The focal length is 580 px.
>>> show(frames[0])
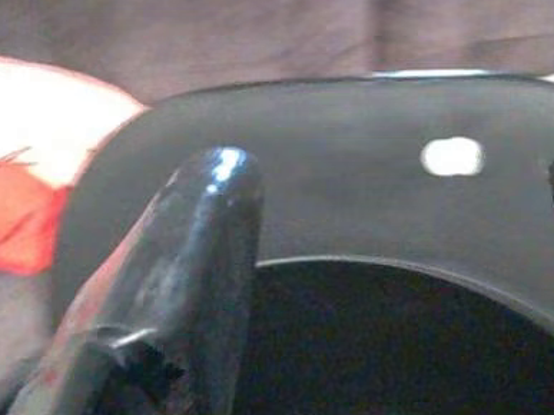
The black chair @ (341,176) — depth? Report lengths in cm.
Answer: 31.6 cm
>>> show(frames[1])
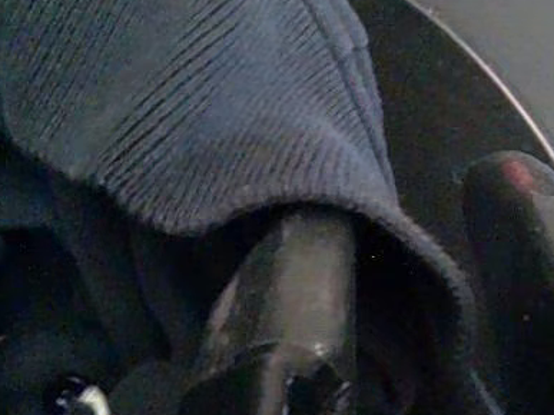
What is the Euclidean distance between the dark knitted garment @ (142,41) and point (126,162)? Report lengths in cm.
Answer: 1.9 cm
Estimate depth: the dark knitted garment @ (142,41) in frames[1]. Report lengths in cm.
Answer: 9.0 cm
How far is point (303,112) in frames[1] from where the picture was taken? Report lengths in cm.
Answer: 9.0 cm
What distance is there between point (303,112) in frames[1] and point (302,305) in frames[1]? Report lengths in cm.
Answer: 3.7 cm
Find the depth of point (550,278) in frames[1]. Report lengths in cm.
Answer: 6.3 cm
